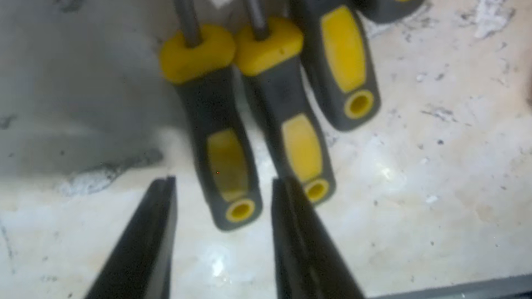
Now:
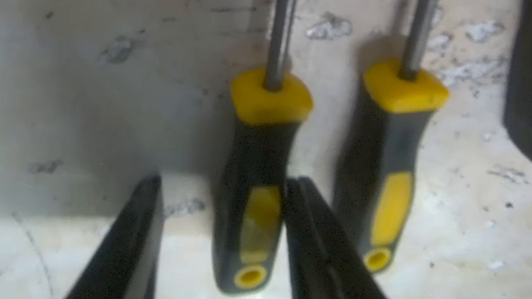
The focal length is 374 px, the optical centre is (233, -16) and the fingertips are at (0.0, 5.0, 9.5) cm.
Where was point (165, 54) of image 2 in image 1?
[119, 2]
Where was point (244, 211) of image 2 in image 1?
[208, 156]
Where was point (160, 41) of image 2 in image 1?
out of view
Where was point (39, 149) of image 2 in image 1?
out of view
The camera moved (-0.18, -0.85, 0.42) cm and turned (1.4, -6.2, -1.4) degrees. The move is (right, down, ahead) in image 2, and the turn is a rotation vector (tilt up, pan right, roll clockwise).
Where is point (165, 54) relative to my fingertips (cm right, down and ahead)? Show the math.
Match in image 1: (119, 2)
Lens distortion: small, but non-square pixels can throw off triangulation
Depth by eye: about 7.8 cm
Right of the camera = (x - centre x) * depth / focal length = (165 - 233) * 7.8 / 374 = -1.4 cm
Down from the camera = (y - centre y) * depth / focal length = (54 - (-16)) * 7.8 / 374 = 1.5 cm
From the fingertips = (right, down, depth) - fingertips = (-1.4, 1.5, 7.8) - (0.0, 5.0, 9.5) = (-1.4, -3.5, -1.7) cm
Between the fingers? no
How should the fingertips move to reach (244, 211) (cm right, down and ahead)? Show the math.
Match in image 1: (208, 156)
Lens distortion: small
Without the rotation = (208, 156) rotated by (-1.4, 6.2, 1.4) degrees = (244, 167)
Parallax in y = 167 - 211 = -44 px
Pixels from centre = 167 - (-16) = 183 px
Depth = (focal length * move down - pixels from centre * move ahead) / parallax = (374 * (-0.85) - 183 * 0.42) / (-44) = (-317.9 - 76.86) / (-44) = -394.76 / (-44) = 9.0 cm
Right of the camera: about 0.3 cm
Down from the camera: about 5.1 cm
From the fingertips = (right, down, depth) - fingertips = (0.3, 5.1, 9.0) - (0.0, 5.0, 9.5) = (0.3, 0.1, -0.5) cm
Between the fingers? yes
